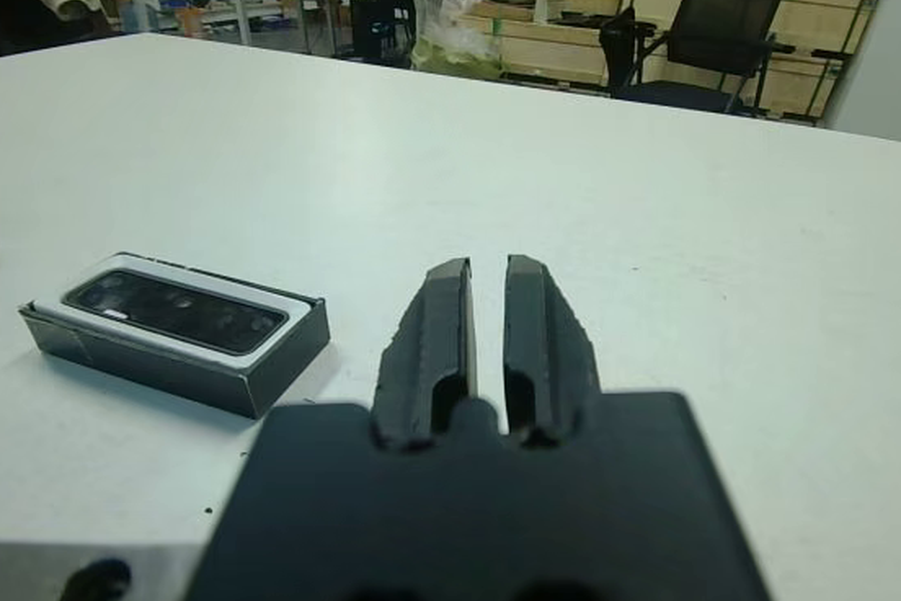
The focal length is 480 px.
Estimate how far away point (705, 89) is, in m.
2.12
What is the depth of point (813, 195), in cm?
38.5
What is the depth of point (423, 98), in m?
0.56
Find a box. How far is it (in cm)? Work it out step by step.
Pixel: (191, 365)
Edges: (43, 299), (309, 364)
Size in the image = sqrt((309 - 43)^2 + (364 - 299)^2) = 274 px
Actual size: about 10.6 cm
Depth = focal length * actual size / size in the image = 480 * 10.6 / 274 = 18.6 cm
